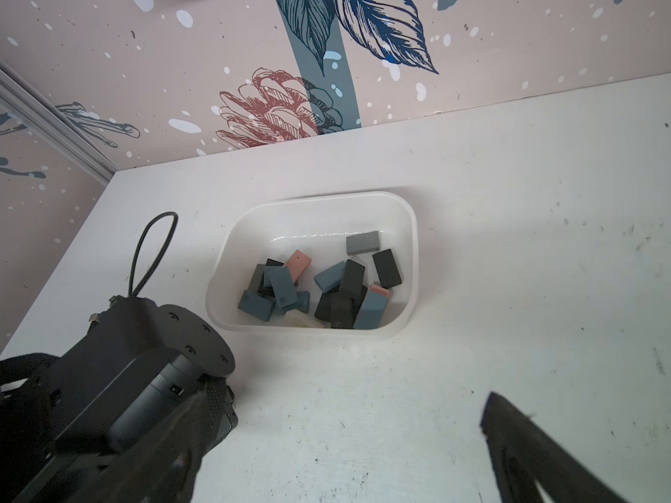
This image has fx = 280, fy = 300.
Q1. how far away is pixel column 506, row 329 from the camera in this shot
A) 291 mm
B) 410 mm
C) 207 mm
A1. A) 291 mm

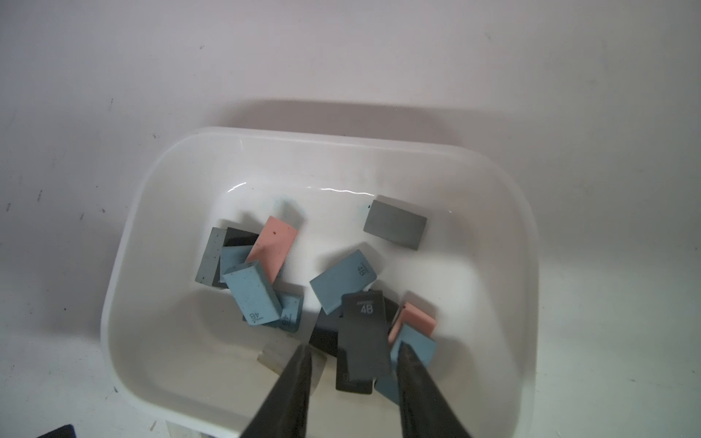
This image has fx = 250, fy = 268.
Q2. how far away is pixel column 401, row 383 from the camera in this shot
A) 84 mm
B) 42 mm
C) 170 mm
A2. A) 84 mm

